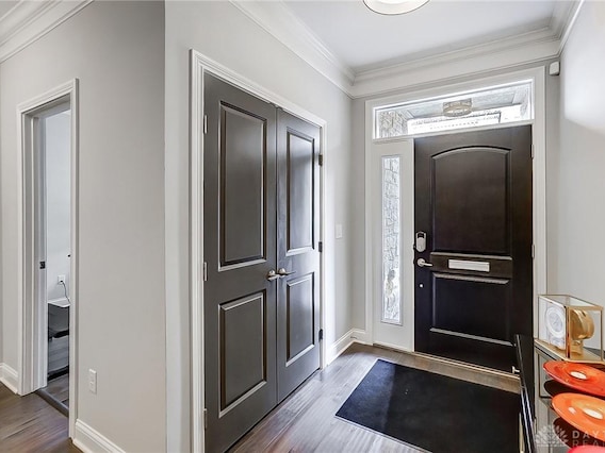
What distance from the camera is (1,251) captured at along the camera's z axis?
262cm

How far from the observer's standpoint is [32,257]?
2441 mm

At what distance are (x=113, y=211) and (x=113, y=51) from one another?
2.74 ft

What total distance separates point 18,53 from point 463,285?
13.0 feet

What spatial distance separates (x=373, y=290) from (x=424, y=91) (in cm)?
198

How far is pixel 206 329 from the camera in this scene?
1.67m

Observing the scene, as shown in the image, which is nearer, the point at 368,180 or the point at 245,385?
the point at 245,385

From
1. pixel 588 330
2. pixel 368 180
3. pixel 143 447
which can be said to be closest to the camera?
pixel 588 330

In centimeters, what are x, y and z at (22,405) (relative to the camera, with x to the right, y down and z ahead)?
(-196, 126, 229)

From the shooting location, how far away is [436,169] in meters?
2.87

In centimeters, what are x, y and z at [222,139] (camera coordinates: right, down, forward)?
(-44, -47, 175)

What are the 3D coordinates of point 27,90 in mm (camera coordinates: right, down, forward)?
(-1950, -963, 2312)

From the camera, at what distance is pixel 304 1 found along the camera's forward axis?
206 cm

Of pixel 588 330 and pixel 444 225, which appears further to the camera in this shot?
pixel 444 225

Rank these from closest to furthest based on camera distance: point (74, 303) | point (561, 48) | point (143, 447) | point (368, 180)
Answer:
point (143, 447) < point (74, 303) < point (561, 48) < point (368, 180)

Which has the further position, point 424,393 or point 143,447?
point 424,393

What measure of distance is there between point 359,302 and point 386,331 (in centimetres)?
38

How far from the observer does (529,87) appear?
8.31ft

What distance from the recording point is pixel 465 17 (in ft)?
7.30

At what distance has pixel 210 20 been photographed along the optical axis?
1.70m

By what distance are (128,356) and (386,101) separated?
9.68 ft

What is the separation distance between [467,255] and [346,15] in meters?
2.15

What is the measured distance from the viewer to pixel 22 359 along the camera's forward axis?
2.42 meters
